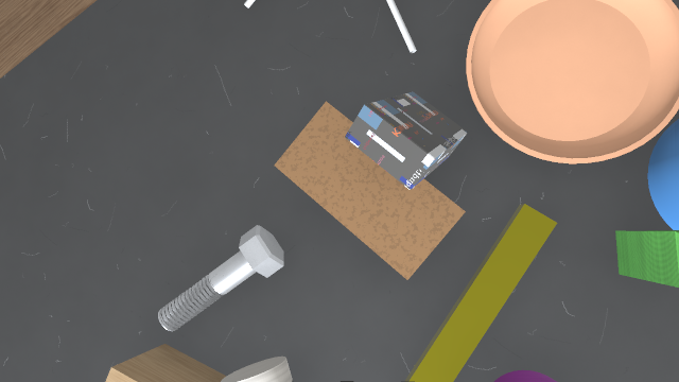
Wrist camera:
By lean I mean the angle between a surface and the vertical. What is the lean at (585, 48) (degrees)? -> 90
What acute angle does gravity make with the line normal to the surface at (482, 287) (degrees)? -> 0
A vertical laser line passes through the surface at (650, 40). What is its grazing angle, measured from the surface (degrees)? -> 67
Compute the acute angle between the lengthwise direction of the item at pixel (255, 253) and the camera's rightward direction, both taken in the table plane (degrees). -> 35
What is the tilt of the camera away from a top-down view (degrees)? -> 12
